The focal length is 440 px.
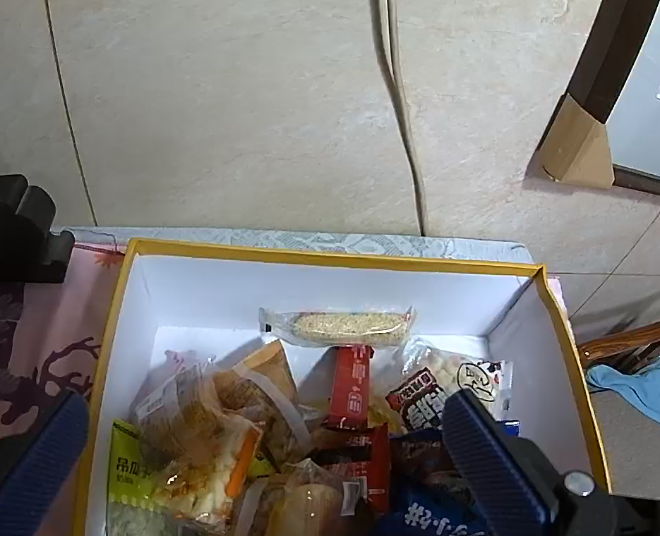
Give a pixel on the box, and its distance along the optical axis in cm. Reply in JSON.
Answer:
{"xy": [335, 261], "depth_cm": 30.6}

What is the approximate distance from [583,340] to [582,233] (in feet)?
1.439

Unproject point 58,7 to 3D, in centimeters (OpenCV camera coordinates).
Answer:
(-20.1, -20.7, 24.3)

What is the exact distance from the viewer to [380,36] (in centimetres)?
31.6

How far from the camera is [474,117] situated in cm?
39.0

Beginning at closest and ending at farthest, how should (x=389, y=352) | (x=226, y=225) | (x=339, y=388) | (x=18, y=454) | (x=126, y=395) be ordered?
1. (x=18, y=454)
2. (x=126, y=395)
3. (x=339, y=388)
4. (x=389, y=352)
5. (x=226, y=225)

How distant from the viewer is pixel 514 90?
0.367 meters

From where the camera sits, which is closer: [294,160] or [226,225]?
[294,160]

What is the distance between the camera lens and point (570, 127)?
1.218ft

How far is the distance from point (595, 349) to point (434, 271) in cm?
50.4

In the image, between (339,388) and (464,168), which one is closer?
(339,388)

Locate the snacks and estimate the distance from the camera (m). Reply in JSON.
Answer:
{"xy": [286, 455], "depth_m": 0.277}

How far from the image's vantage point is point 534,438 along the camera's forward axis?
0.317m

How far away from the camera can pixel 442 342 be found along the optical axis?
40.4 centimetres

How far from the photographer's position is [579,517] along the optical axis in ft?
0.198

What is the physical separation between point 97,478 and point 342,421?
0.523 feet

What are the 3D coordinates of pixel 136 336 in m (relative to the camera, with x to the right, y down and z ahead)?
(-0.142, 0.051, 0.295)

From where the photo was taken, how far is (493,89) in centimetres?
36.6

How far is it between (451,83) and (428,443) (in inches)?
11.72
